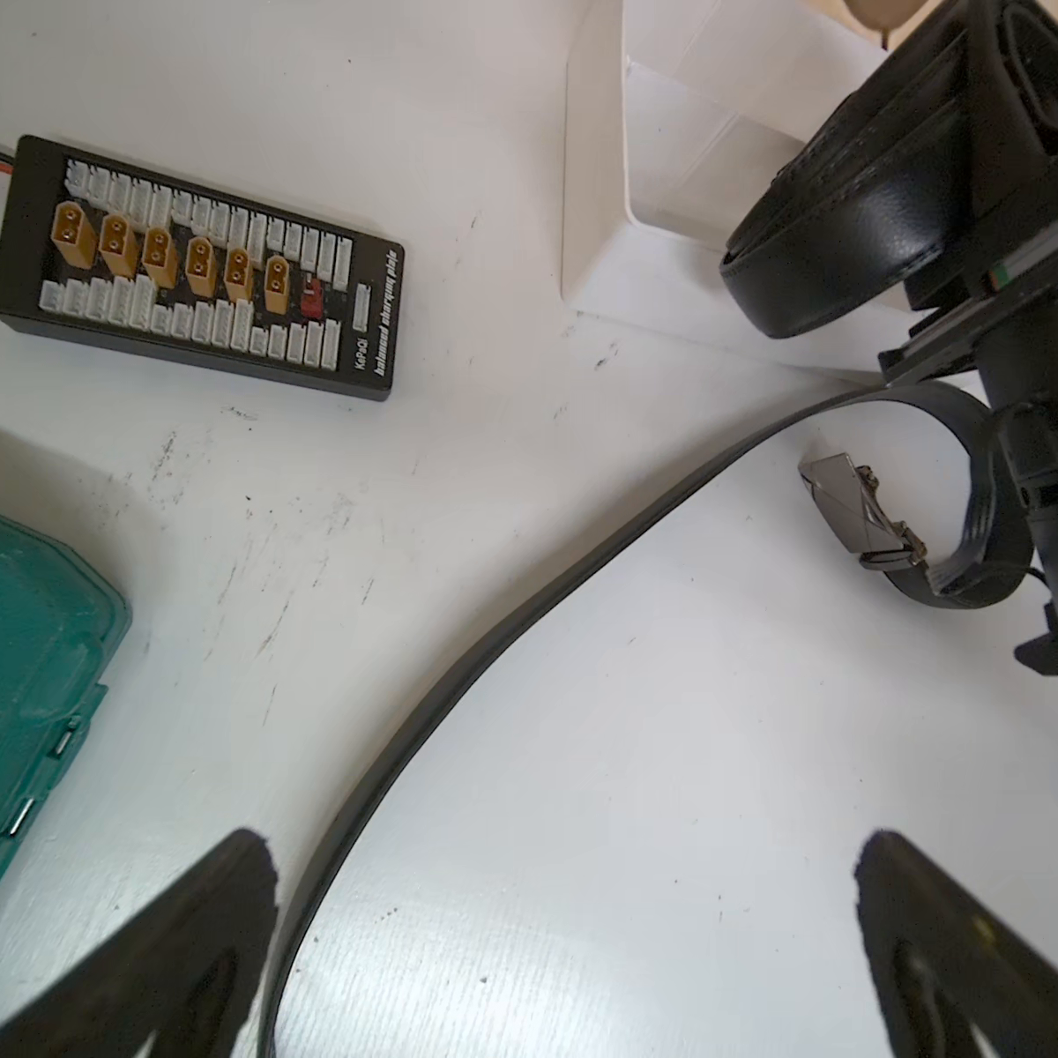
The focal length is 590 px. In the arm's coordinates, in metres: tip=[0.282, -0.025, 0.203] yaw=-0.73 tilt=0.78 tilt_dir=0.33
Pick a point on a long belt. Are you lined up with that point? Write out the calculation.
Long belt: at (425, 711)
Spot straight below the gripper: (379, 724)
Gap right in the image ≈ 0.017 m
Gap up in the image ≈ 0.006 m
Image right, in the arm's axes = (cos(yaw), sin(yaw)) = (cos(-0.73), sin(-0.73)) = (0.745, -0.667)
Image up, in the arm's axes = (-sin(yaw), cos(yaw)) = (0.667, 0.745)
Move = gap right × image right + gap up × image up = 0.017 × (0.745, -0.667) + 0.006 × (0.667, 0.745) = (0.017, -0.007) m
Goal = tip + move = (0.282, -0.025) + (0.017, -0.007) = (0.299, -0.032) m
Distance to move = √(0.017² + (-0.007)²) = 0.018 m
Lined up (within 0.02 m)? 0.018 < 0.02, so yes
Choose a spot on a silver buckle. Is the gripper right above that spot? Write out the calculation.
Silver buckle: at (859, 512)
Spot straight below the gripper: (379, 724)
Gap right in the image ≈ 0.273 m
Gap up in the image ≈ 0.107 m
Image right, in the arm's axes = (cos(yaw), sin(yaw)) = (cos(-0.73), sin(-0.73)) = (0.745, -0.667)
Image up, in the arm's axes = (-sin(yaw), cos(yaw)) = (0.667, 0.745)
Move = gap right × image right + gap up × image up = 0.273 × (0.745, -0.667) + 0.107 × (0.667, 0.745) = (0.275, -0.102) m
Goal = tip + move = (0.282, -0.025) + (0.275, -0.102) = (0.557, -0.127) m
Distance to move = √(0.275² + (-0.102)²) = 0.293 m
Lined up (within 0.02 m)? 0.293 ≥ 0.02, so no
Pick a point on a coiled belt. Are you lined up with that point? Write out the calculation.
Coiled belt: at (845, 234)
Spot straight below the gripper: (379, 724)
Gap right in the image ≈ 0.124 m
Gap up in the image ≈ 0.165 m
Image right, in the arm's axes = (cos(yaw), sin(yaw)) = (cos(-0.73), sin(-0.73)) = (0.745, -0.667)
Image up, in the arm's axes = (-sin(yaw), cos(yaw)) = (0.667, 0.745)
Move = gap right × image right + gap up × image up = 0.124 × (0.745, -0.667) + 0.165 × (0.667, 0.745) = (0.202, 0.040) m
Goal = tip + move = (0.282, -0.025) + (0.202, 0.040) = (0.484, 0.015) m
Distance to move = √(0.202² + 0.040²) = 0.206 m
Lined up (within 0.02 m)? 0.206 ≥ 0.02, so no
